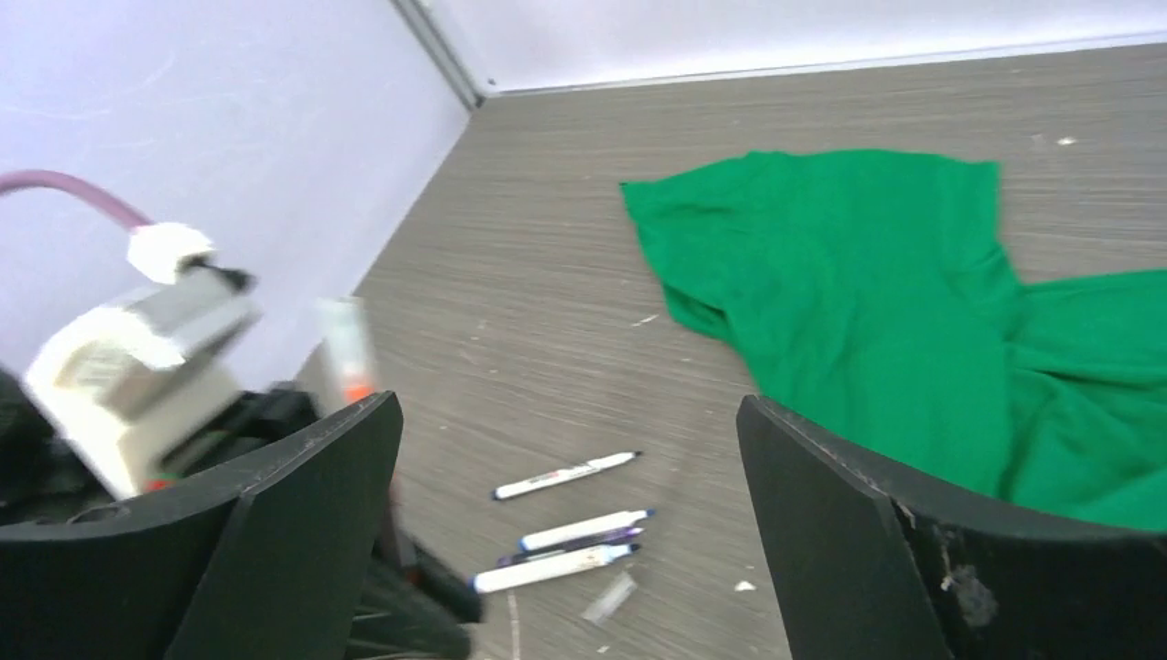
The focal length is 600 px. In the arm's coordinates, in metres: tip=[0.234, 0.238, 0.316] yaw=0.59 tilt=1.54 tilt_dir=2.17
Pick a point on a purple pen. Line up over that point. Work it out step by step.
Purple pen: pixel (618, 536)
Going straight down, the gripper lands at: (786, 637)
Gap right in the picture ≈ -0.103 m
Gap up in the picture ≈ 0.076 m
Picture right, in the arm's axes = (cos(yaw), sin(yaw)) = (cos(0.59), sin(0.59)) = (0.831, 0.556)
Picture up, in the arm's axes = (-sin(yaw), cos(yaw)) = (-0.556, 0.831)
Move = gap right × picture right + gap up × picture up = -0.103 × (0.831, 0.556) + 0.076 × (-0.556, 0.831) = (-0.128, 0.006) m
New position = tip + move = (0.234, 0.238) + (-0.128, 0.006) = (0.106, 0.244) m
Distance to move = √((-0.128)² + 0.006²) = 0.128 m
Lined up already (within 0.02 m)? 0.128 ≥ 0.02, so no
